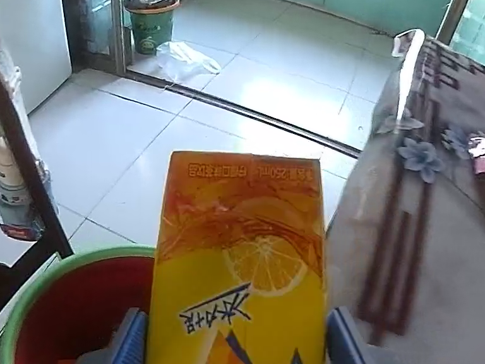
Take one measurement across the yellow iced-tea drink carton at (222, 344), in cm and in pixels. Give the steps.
True size ≈ 5.4 cm
Opposite edges: (146, 340), (324, 350)
Size in pixels = √((324 - 146)² + (350 - 340)²) = 178 px
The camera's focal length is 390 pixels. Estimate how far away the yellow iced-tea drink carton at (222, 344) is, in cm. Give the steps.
Distance from the camera = focal length · true size / size in pixels = 390 · 5.4 / 178 = 11.8 cm
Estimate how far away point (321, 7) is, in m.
2.393
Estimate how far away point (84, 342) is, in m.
0.406
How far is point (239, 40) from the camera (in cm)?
198.2
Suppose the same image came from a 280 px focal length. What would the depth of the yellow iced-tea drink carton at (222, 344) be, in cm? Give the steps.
Distance from the camera = focal length · true size / size in pixels = 280 · 5.4 / 178 = 8.5 cm
